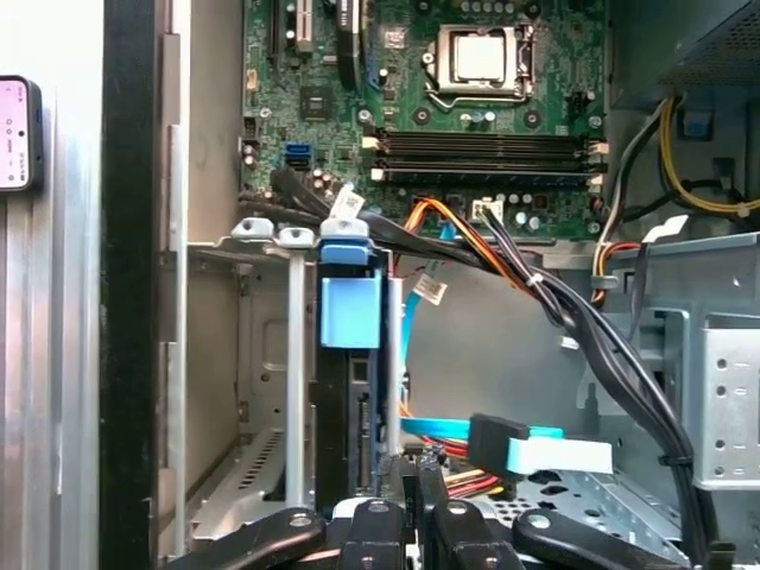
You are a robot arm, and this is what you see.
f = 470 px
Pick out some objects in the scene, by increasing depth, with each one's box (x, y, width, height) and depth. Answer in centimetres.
black cable connector: [468, 413, 62, 67], 12.0 cm
yellow cable: [660, 99, 100, 115], 29.5 cm
black RAM slot: [382, 169, 206, 22], 29.8 cm
black RAM slot: [376, 129, 208, 16], 29.9 cm
black RAM slot: [379, 146, 203, 16], 30.6 cm
black RAM slot: [376, 160, 213, 17], 30.9 cm
silver CPU processor: [423, 25, 111, 83], 31.0 cm
black smartphone: [0, 75, 44, 117], 31.3 cm
green motherboard: [242, 0, 365, 240], 31.5 cm

